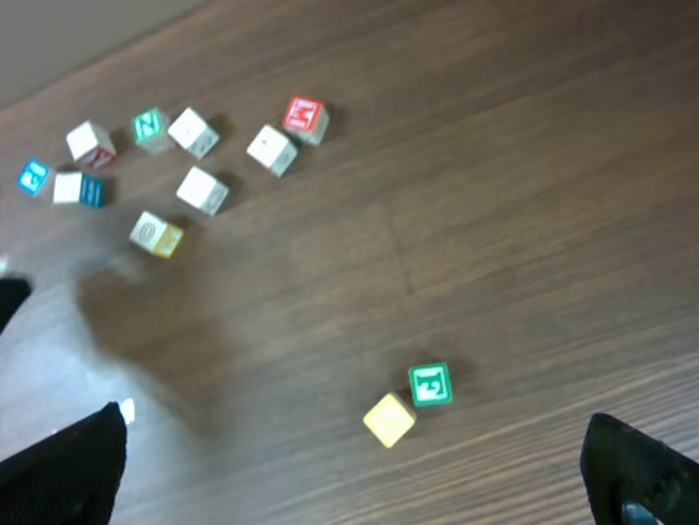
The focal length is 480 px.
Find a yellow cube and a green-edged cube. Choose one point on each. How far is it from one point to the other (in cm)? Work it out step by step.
Yellow cube: at (389, 418), depth: about 37.0 cm
Green-edged cube: at (432, 386), depth: about 36.8 cm
Difference in the image plane: about 4.2 cm
Depth difference = 37.0 - 36.8 = 0.2 cm
Straight-line distance = sqrt(difference in the image plane^2 + depth difference^2) = sqrt(4.2^2 + 0.2^2) = 4.2 cm
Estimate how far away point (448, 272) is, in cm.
41.2
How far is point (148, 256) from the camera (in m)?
0.471
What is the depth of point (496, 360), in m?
0.391
